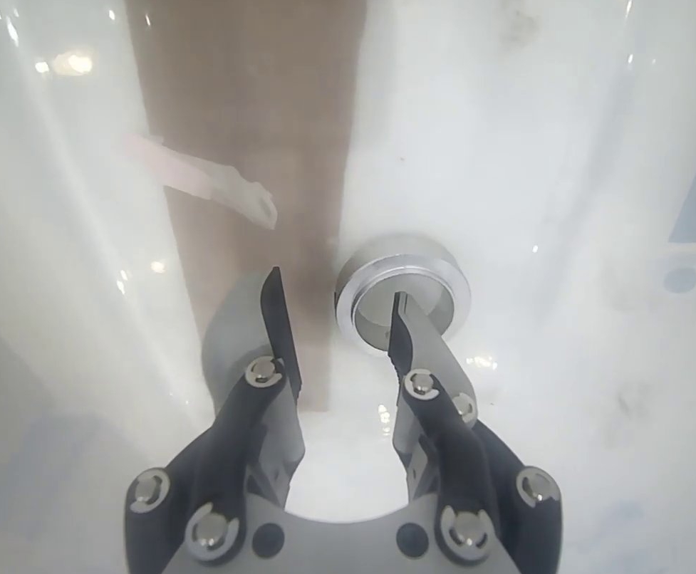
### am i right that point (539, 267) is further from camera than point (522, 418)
no

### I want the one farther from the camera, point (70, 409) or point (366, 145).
My answer is point (70, 409).

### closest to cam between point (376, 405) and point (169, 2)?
Point (169, 2), it seems.

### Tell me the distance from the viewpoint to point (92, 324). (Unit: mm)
Around 151 mm.

